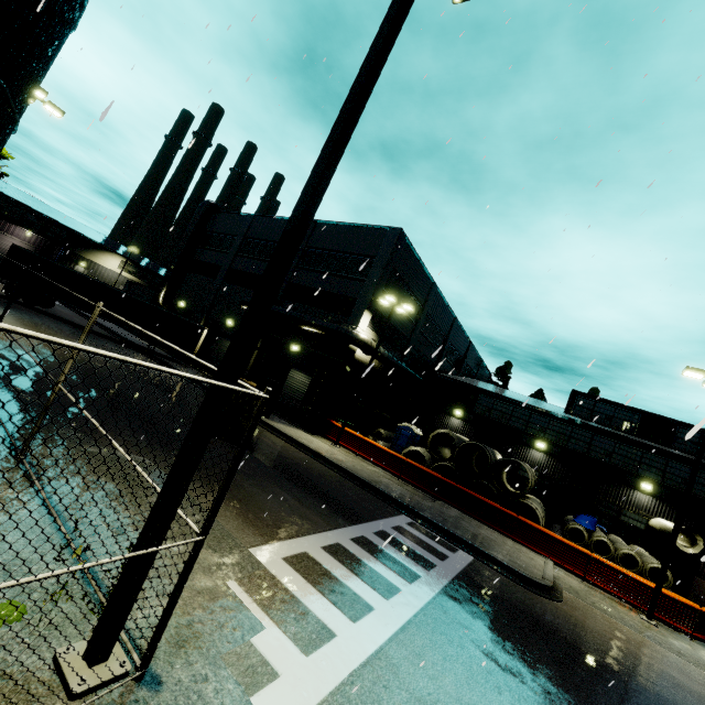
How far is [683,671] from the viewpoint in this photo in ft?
33.7

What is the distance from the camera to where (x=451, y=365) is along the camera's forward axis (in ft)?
134

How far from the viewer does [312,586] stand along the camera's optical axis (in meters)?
6.59

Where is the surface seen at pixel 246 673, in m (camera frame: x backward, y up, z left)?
(-4.26, -3.88, 1.28)

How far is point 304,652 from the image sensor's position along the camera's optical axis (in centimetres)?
496

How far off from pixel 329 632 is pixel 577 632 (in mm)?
8470

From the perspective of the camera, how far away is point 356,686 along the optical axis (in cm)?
450

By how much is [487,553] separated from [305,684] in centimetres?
1012

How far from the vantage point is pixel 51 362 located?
1382 centimetres

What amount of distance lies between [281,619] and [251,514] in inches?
128

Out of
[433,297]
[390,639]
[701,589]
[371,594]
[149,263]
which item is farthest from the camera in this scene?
[149,263]

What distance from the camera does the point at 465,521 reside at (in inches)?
632

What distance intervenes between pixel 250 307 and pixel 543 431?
26469 mm

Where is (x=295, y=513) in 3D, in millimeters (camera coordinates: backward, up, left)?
(-9547, -4371, 1536)

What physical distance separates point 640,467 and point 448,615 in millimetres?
21296

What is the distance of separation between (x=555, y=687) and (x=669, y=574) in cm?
1431

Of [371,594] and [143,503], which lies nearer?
[143,503]

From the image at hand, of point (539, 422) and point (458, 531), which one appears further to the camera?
point (539, 422)

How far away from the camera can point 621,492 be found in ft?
71.8

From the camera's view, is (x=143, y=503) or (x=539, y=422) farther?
(x=539, y=422)

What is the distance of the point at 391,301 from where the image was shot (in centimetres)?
2312

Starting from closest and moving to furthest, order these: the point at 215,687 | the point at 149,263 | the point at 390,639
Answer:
the point at 215,687 < the point at 390,639 < the point at 149,263

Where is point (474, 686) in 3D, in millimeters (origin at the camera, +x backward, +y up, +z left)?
(-5766, -5468, -1991)
